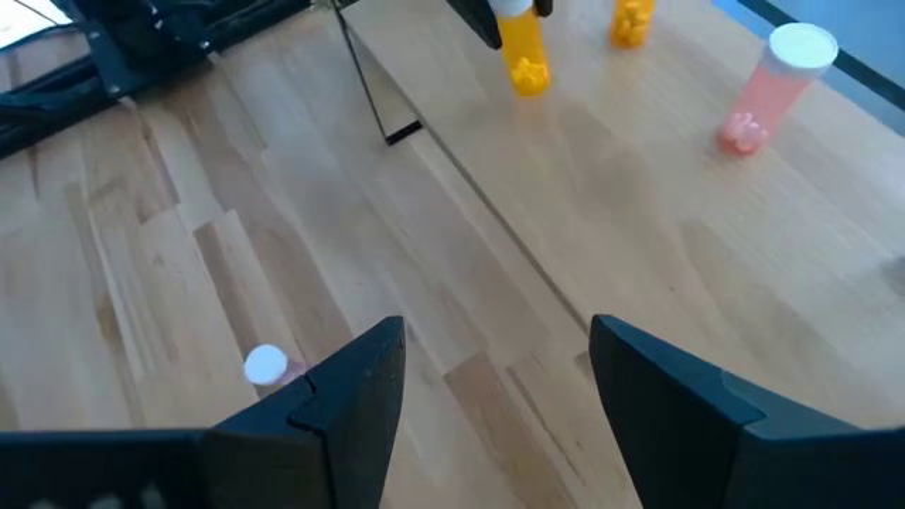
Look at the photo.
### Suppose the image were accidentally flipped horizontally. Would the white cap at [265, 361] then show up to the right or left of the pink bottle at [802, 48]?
right

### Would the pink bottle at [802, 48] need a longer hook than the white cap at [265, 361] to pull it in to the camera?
no

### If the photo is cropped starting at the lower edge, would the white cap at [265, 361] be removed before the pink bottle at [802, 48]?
yes

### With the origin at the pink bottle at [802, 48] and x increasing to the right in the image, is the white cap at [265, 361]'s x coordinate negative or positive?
negative

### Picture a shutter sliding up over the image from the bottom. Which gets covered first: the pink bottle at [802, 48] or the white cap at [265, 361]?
the white cap

